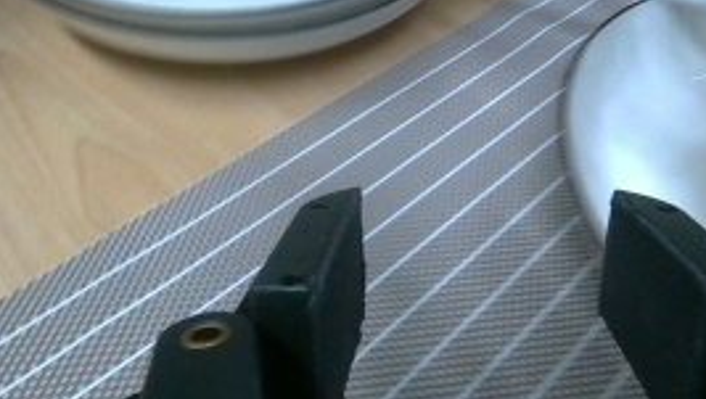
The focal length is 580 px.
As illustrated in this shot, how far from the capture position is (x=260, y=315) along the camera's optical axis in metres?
0.069

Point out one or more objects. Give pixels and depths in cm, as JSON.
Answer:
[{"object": "saucer", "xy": [662, 133], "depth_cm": 17.7}, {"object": "placemat", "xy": [437, 159], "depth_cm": 18.5}]

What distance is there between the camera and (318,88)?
20.8 cm

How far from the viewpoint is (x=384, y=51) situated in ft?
0.720

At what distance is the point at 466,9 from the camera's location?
0.235 metres

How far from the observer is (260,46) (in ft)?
0.602

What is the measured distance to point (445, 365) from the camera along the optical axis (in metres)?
0.143

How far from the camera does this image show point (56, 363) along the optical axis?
150mm

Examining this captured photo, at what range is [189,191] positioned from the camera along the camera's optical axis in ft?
0.596

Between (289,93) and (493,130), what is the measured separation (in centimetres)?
7.2

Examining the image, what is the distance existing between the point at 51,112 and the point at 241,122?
0.207ft

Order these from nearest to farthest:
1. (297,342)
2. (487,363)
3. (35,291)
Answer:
(297,342) → (487,363) → (35,291)

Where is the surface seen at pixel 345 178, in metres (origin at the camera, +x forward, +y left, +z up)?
(0.182, 0.002, 0.007)

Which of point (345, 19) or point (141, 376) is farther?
point (345, 19)

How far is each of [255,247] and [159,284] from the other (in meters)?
0.027

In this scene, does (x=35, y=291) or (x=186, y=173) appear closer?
(x=35, y=291)

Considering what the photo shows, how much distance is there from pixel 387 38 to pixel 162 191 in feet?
0.333

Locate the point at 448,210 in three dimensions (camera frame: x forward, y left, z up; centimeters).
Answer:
(17.3, -2.9, -0.3)
